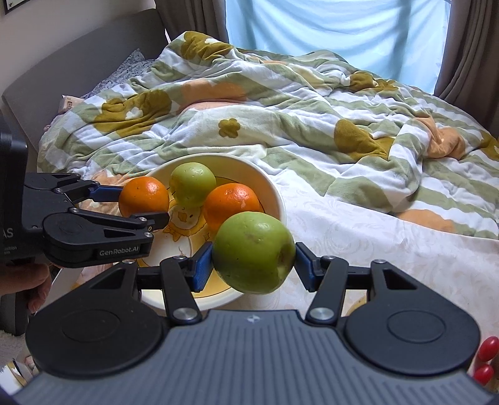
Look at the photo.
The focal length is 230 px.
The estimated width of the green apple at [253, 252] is 4 cm.
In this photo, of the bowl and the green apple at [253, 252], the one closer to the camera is the green apple.
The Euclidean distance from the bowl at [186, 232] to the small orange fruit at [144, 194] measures 7 cm.
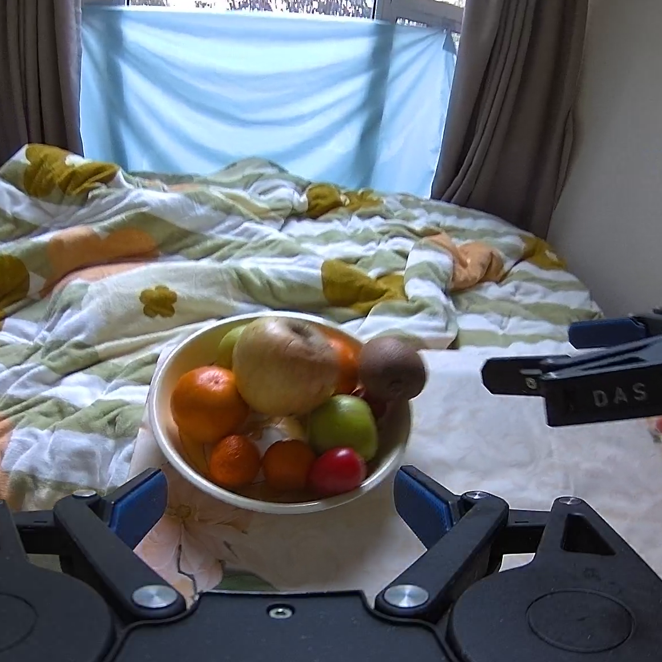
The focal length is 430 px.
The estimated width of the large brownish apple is 7 cm.
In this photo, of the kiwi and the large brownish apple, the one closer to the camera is the large brownish apple.
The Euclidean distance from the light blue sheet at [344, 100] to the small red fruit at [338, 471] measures 138 cm.
